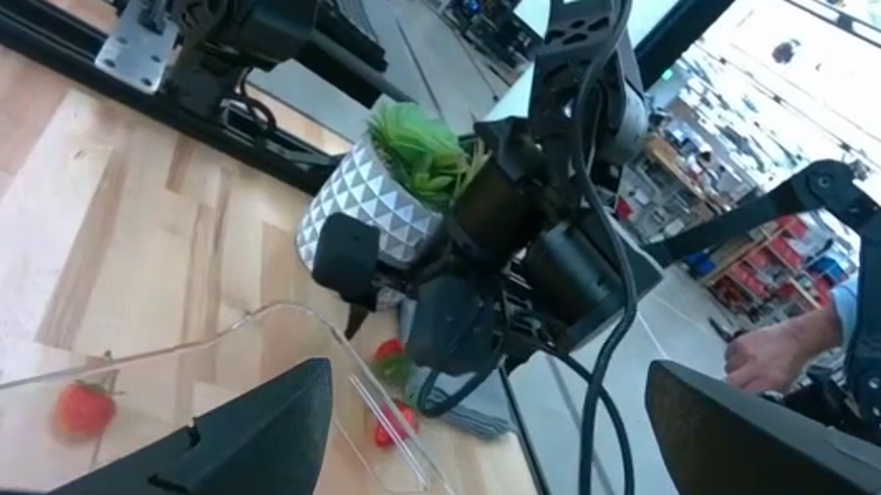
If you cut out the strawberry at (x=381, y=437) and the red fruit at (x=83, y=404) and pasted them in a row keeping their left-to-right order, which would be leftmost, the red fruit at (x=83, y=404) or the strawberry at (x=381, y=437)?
the red fruit
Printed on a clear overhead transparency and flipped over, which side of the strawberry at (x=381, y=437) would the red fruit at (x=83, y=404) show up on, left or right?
right
